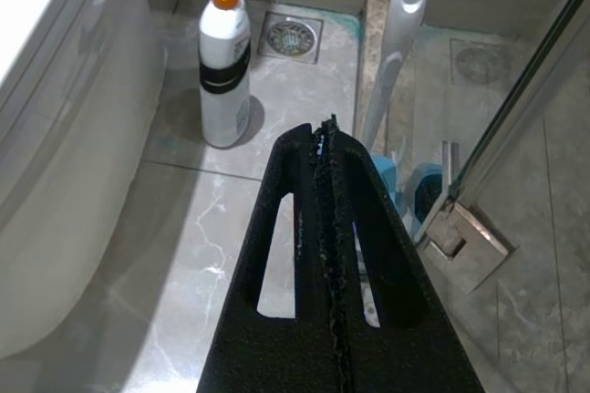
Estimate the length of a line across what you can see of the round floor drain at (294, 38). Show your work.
True span ≈ 7.9 cm
Edges: (268, 32), (314, 44)
Apparent span = √((314 - 268)² + (44 - 32)²) = 48 px
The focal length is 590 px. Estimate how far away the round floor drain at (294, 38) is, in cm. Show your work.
Depth = focal length · true span / apparent span = 590 · 7.9 / 48 = 97.1 cm
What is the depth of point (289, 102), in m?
0.896
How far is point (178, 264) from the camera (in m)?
0.752
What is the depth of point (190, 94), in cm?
89.0
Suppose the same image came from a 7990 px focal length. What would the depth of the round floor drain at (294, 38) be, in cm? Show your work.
Depth = focal length · true span / apparent span = 7990 · 7.9 / 48 = 1315.0 cm
